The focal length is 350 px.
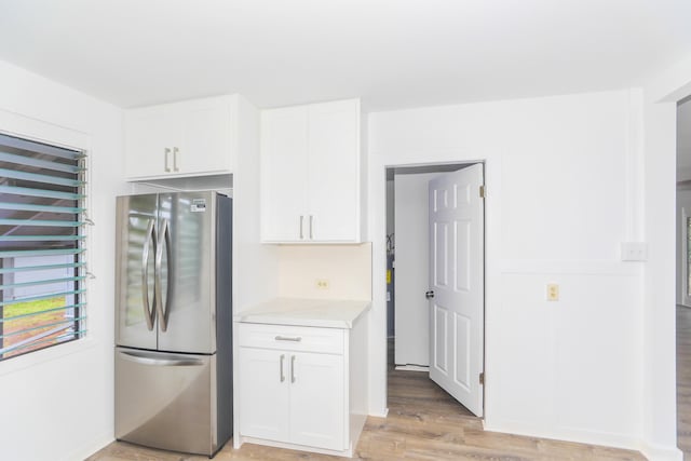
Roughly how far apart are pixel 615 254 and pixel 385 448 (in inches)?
77.2

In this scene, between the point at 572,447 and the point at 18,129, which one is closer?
the point at 18,129

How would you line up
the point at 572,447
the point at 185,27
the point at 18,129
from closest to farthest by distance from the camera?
the point at 185,27 < the point at 18,129 < the point at 572,447

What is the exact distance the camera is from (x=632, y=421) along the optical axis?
7.41 feet

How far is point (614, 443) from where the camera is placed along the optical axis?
2.27 metres

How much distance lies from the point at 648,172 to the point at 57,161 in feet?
12.1

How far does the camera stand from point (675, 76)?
193 centimetres

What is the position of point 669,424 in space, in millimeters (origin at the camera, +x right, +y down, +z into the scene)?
(1978, 1185, 2139)

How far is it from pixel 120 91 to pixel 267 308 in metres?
1.69

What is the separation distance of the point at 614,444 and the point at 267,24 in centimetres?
319

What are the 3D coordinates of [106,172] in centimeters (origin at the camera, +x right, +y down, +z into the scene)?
(-163, -40, 239)

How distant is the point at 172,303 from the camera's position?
2.23m

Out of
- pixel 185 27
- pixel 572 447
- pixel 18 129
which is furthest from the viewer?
pixel 572 447

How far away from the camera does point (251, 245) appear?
246 cm

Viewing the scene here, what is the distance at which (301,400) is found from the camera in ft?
7.18

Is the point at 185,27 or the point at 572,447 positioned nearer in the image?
the point at 185,27

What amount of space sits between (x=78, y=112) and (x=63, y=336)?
4.55ft

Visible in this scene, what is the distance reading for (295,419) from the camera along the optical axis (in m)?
2.21

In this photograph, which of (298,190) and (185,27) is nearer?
(185,27)

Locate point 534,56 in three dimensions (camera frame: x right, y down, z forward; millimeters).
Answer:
(991, -909, 1834)

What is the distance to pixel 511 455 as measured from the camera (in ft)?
7.23

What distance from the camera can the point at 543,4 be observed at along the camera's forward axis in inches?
55.8

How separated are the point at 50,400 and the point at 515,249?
3037 mm
